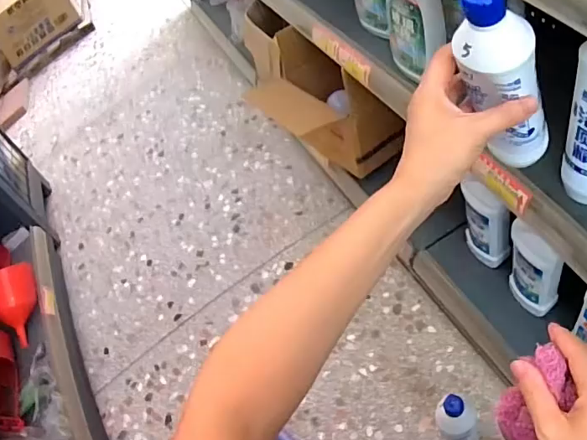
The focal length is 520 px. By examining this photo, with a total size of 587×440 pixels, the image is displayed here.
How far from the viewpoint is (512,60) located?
33.0 centimetres

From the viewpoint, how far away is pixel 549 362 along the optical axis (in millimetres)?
302

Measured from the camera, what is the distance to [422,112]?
0.39 meters

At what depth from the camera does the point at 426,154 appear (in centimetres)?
37.9

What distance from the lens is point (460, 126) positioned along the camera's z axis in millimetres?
377

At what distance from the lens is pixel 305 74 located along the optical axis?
0.98 m

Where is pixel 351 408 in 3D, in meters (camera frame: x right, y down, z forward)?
(0.100, 0.347, 0.913)

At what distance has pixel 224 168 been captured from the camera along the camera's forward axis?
4.513ft

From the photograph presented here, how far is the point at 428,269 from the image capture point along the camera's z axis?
87.1 centimetres

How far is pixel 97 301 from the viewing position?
1262mm
